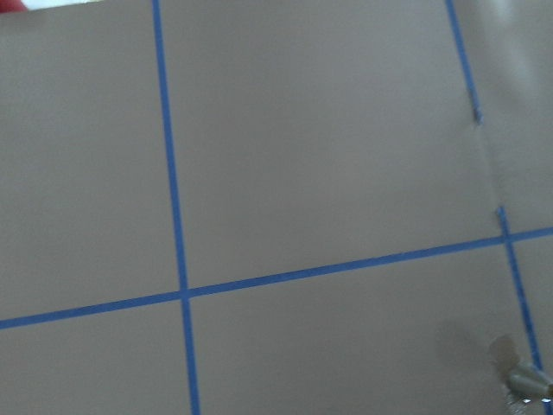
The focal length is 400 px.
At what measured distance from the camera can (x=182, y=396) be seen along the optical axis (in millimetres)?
445

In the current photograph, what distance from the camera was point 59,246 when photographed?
0.466 meters

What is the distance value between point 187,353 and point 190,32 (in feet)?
1.280

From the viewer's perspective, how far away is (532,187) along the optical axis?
491 mm

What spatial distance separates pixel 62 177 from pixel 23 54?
168 mm

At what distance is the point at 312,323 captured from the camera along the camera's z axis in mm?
460

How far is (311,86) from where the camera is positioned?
1.650 feet

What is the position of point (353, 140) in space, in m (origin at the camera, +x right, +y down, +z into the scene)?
(0.095, -0.085, 0.494)

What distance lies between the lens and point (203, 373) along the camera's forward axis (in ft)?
1.473

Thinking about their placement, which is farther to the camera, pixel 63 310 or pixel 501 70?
pixel 501 70

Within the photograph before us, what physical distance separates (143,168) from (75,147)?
0.281 ft

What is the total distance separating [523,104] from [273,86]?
12.48 inches

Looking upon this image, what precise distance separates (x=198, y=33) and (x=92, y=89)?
149 millimetres

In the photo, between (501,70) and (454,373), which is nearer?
(454,373)

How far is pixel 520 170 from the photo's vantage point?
0.494 m

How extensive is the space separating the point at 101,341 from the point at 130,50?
352mm

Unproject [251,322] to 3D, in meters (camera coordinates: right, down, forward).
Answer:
(-0.030, 0.129, 0.458)

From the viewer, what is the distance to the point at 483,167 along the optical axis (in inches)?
19.43

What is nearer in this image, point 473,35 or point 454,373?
point 454,373

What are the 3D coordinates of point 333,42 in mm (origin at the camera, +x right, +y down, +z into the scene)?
(72, -213, 512)

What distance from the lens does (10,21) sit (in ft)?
1.653
